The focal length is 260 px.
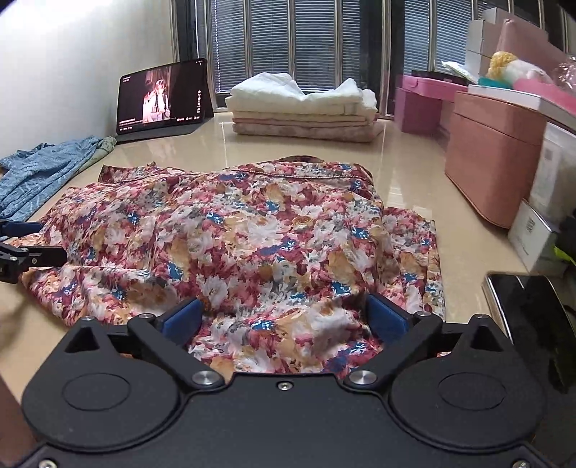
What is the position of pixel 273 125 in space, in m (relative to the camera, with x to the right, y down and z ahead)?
(-0.020, -0.199, 0.464)

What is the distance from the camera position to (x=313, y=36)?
0.60 m

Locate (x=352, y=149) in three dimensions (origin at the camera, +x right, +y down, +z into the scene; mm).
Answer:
(112, -137, 414)

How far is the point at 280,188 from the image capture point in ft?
0.65

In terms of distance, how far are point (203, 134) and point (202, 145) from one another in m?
0.10

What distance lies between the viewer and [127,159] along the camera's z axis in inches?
17.10

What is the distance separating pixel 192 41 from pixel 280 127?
0.61m

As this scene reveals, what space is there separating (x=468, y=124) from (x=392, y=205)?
0.519ft

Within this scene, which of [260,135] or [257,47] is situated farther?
[257,47]

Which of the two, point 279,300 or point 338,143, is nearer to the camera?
point 279,300

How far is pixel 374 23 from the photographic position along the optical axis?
54.9cm

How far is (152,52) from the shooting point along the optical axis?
0.71m

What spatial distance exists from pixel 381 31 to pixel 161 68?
0.62 metres

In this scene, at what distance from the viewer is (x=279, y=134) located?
1.541ft

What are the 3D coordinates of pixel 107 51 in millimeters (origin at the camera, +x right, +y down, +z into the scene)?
(-537, -552, 532)

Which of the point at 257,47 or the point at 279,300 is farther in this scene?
the point at 257,47

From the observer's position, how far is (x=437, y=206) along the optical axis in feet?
0.85

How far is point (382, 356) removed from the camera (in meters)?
0.06

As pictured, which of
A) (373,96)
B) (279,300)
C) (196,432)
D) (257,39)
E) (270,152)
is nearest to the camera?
(196,432)

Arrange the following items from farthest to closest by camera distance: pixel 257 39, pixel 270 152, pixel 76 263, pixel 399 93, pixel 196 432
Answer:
1. pixel 257 39
2. pixel 399 93
3. pixel 270 152
4. pixel 76 263
5. pixel 196 432

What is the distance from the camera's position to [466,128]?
0.852 ft

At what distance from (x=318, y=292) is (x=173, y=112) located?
27.19 inches

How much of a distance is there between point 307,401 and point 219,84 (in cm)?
91.8
